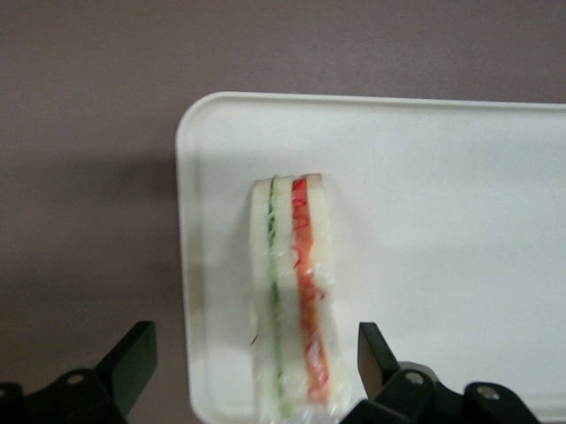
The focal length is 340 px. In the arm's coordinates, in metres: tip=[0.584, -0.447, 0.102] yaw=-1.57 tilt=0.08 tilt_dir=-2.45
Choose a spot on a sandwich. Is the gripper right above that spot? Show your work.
Sandwich: pixel (294, 300)
Spot straight below the gripper: (260, 294)
Error right in the picture ≈ 0.019 m
Error up in the picture ≈ -0.002 m
Picture right, in the arm's axes = (cos(yaw), sin(yaw)) = (cos(-1.57), sin(-1.57)) = (0.001, -1.000)
Picture up, in the arm's axes = (-sin(yaw), cos(yaw)) = (1.000, 0.001)
Move = error right × picture right + error up × picture up = 0.019 × (0.001, -1.000) + (-0.002) × (1.000, 0.001) = (-0.002, -0.019) m
New position = tip + move = (0.584, -0.447) + (-0.002, -0.019) = (0.582, -0.466) m
Distance to move = √((-0.002)² + (-0.019)²) = 0.019 m
Lined up (within 0.02 m)? 0.019 < 0.02, so yes
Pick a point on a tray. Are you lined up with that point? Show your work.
Tray: pixel (460, 195)
Spot straight below the gripper: (260, 294)
Error right in the picture ≈ 0.148 m
Error up in the picture ≈ 0.044 m
Picture right, in the arm's axes = (cos(yaw), sin(yaw)) = (cos(-1.57), sin(-1.57)) = (0.001, -1.000)
Picture up, in the arm's axes = (-sin(yaw), cos(yaw)) = (1.000, 0.001)
Move = error right × picture right + error up × picture up = 0.148 × (0.001, -1.000) + 0.044 × (1.000, 0.001) = (0.044, -0.148) m
New position = tip + move = (0.584, -0.447) + (0.044, -0.148) = (0.628, -0.595) m
Distance to move = √(0.044² + (-0.148)²) = 0.154 m
Lined up (within 0.02 m)? 0.154 ≥ 0.02, so no
